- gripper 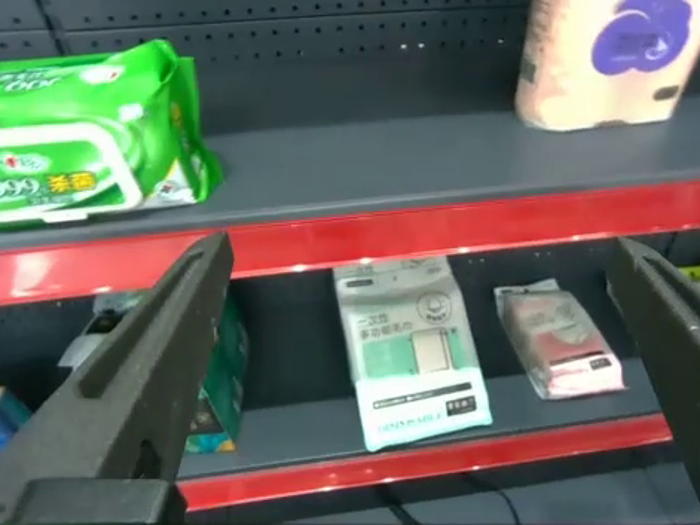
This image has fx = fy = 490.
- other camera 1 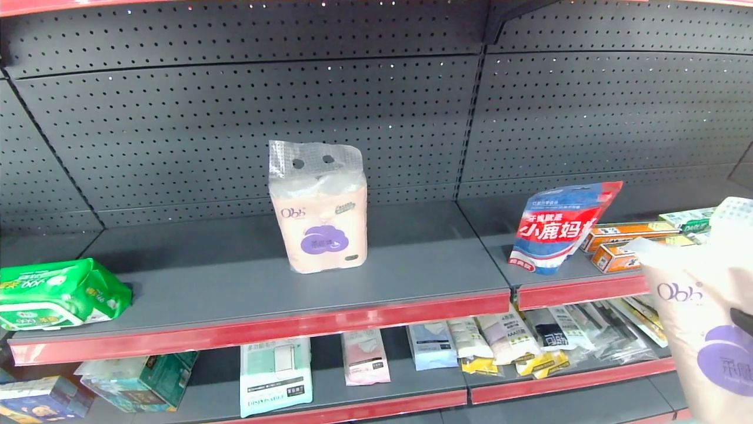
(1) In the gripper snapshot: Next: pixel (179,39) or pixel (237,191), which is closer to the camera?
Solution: pixel (237,191)
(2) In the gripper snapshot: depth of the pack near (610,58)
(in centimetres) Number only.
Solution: 38.9
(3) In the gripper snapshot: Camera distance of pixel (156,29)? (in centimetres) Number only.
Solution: 58.1
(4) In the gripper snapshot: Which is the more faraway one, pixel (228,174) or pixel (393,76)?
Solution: pixel (393,76)
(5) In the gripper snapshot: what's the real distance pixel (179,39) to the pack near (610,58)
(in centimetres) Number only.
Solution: 46.8
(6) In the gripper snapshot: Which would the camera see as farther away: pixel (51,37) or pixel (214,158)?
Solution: pixel (51,37)
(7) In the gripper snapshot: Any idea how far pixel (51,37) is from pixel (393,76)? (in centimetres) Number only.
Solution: 39.5
